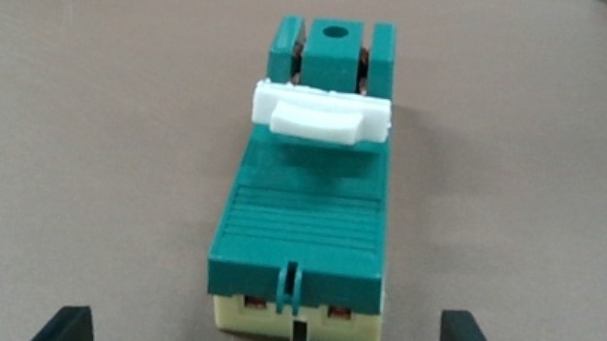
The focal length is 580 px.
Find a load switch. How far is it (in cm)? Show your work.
Position in the image: (308, 200)
Edges: (235, 176), (388, 187)
Apparent span = √((388 - 235)² + (187 - 176)²) = 153 px
True span ≈ 4.2 cm
Distance from the camera = focal length · true span / apparent span = 580 · 4.2 / 153 = 15.9 cm
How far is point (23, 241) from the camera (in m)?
0.183
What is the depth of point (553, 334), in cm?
15.6
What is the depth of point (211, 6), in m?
0.328
